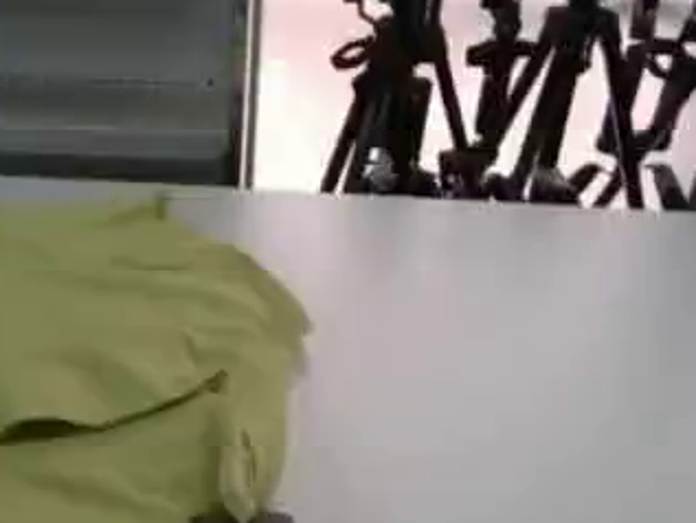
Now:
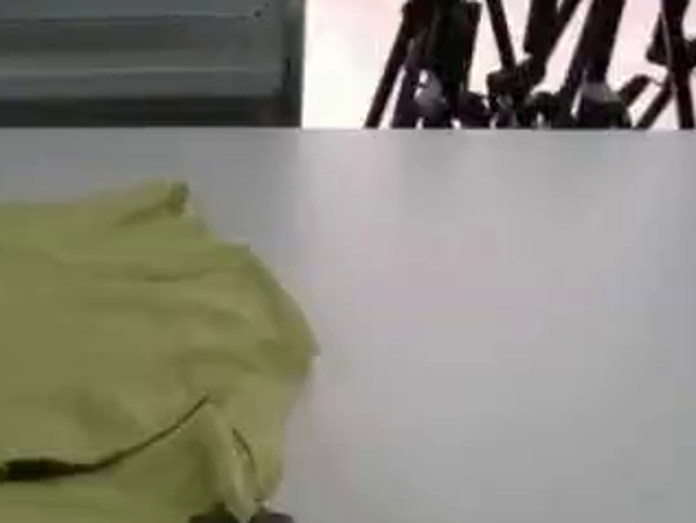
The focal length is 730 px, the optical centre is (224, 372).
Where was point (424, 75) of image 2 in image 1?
[375, 152]
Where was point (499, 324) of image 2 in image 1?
[436, 417]
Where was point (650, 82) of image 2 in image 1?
[600, 171]
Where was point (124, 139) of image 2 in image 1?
[30, 189]
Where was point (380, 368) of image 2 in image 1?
[280, 471]
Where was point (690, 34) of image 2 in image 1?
[638, 126]
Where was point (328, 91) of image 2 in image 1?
[280, 164]
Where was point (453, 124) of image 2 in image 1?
[407, 195]
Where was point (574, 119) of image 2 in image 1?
[526, 200]
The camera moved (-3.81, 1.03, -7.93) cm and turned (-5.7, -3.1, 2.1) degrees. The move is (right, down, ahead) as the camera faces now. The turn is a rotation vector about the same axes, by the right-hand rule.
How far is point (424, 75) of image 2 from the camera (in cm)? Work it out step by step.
Same point in image 1: (375, 152)
Lens distortion: small
With the camera's turn undone = (375, 152) rotated by (5.7, 3.1, -2.1) degrees = (413, 60)
Parallax in y = 60 − 75 = -15 px
Pixels from centre = 60 − 372 = -312 px
Depth = (focal length × move down − pixels from centre × move ahead) ÷ parallax = (730 × 1.03 − (-312) × (-7.93)) ÷ (-15) = (751.9 − 2474.16) ÷ (-15) = -1722.26 ÷ (-15) = 114.8 cm
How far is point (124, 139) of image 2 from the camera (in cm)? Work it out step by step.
Same point in image 1: (30, 189)
Lens distortion: small
With the camera's turn undone = (30, 189) rotated by (5.7, 3.1, -2.1) degrees = (59, 119)
Parallax in x = 59 − 124 = -65 px
Pixels from centre = 59 − 224 = -165 px
Depth = (focal length × move right − pixels from centre × move ahead) ÷ parallax = (730 × (-3.81) − (-165) × (-7.93)) ÷ (-65) = (-2781.3 − 1308.45) ÷ (-65) = -4089.75 ÷ (-65) = 62.9 cm
